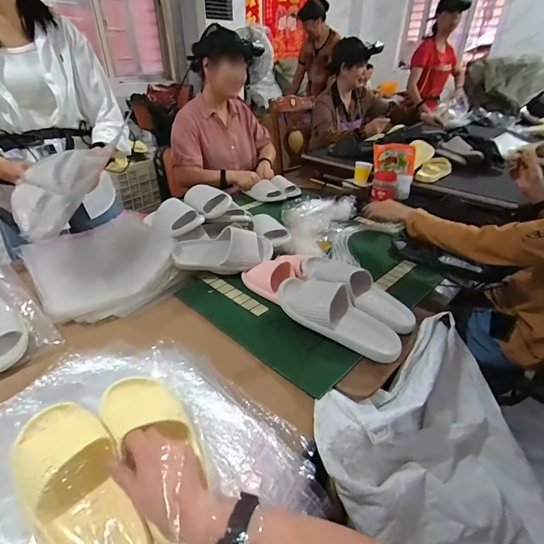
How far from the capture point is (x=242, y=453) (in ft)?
1.650

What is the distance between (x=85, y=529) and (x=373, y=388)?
475 mm

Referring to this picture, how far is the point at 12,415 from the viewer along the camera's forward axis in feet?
1.777

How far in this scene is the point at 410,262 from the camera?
1.038 meters

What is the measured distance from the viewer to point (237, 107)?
172.4 centimetres

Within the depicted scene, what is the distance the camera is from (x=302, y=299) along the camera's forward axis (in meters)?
0.735

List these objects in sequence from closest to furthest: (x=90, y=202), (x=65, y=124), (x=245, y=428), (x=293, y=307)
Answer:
(x=245, y=428) → (x=293, y=307) → (x=65, y=124) → (x=90, y=202)

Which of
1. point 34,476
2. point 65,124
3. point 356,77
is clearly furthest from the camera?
point 356,77

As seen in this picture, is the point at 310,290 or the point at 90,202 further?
the point at 90,202

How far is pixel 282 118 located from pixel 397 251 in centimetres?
192.3

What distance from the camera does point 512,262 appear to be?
83.0 centimetres

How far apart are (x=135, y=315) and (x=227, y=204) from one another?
0.414 m

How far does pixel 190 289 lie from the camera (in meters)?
0.900

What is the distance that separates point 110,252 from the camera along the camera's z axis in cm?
102.2

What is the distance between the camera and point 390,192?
1462mm

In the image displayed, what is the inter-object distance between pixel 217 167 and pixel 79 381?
125.3cm

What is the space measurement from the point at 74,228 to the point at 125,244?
0.242 m

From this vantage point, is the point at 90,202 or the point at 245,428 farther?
the point at 90,202

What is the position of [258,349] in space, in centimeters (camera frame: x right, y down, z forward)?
(-2.9, 16.6, 72.7)

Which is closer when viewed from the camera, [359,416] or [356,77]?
[359,416]

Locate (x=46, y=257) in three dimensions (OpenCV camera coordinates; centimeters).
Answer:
(-63.6, -4.0, 95.0)

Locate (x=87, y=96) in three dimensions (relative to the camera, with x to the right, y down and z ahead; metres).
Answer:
(-0.582, -0.555, 1.067)

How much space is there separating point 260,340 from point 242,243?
285 millimetres
